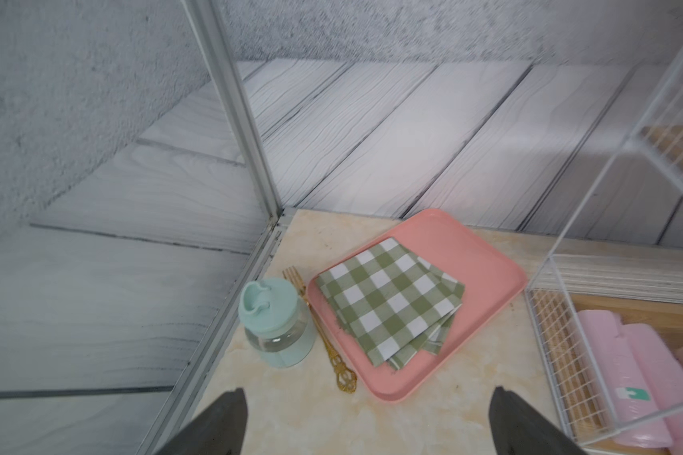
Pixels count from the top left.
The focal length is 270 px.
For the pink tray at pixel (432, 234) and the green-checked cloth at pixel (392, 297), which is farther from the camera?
I think the pink tray.

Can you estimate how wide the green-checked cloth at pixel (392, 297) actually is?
Best guess: 0.18 metres.

